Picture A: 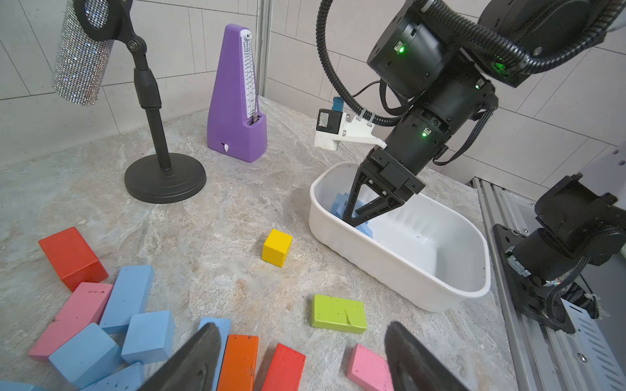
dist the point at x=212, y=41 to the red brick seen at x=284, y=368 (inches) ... 25.3
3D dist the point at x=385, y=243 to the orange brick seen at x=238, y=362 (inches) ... 9.9
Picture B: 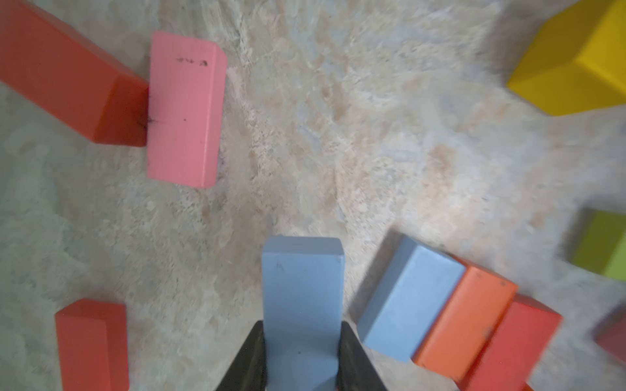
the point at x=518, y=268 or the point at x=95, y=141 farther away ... point at x=518, y=268
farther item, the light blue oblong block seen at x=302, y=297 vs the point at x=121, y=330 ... point at x=121, y=330
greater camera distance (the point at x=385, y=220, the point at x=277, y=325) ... point at x=385, y=220
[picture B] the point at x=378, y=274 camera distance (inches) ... 4.9
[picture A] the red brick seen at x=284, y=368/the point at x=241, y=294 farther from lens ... point at x=241, y=294
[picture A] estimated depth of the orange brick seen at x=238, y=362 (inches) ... 7.4
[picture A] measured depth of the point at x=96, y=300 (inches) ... 7.9
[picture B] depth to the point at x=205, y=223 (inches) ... 4.6
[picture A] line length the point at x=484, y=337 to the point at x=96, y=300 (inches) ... 16.8
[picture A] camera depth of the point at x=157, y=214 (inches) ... 11.8
